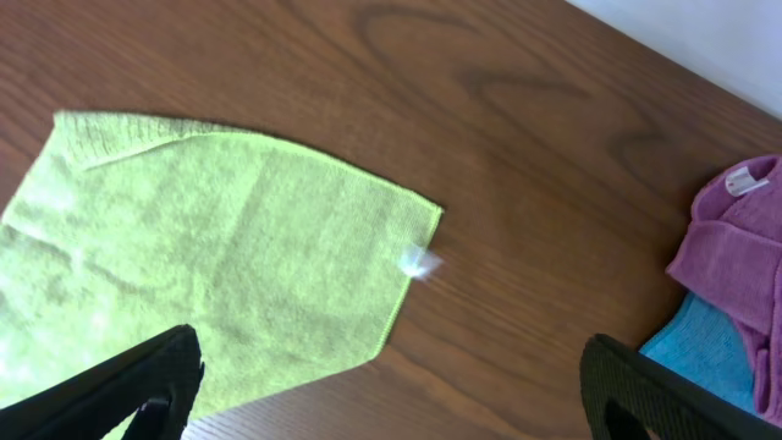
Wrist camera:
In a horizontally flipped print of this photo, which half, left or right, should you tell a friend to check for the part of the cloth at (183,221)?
right
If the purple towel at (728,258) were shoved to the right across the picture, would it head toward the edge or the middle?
the edge
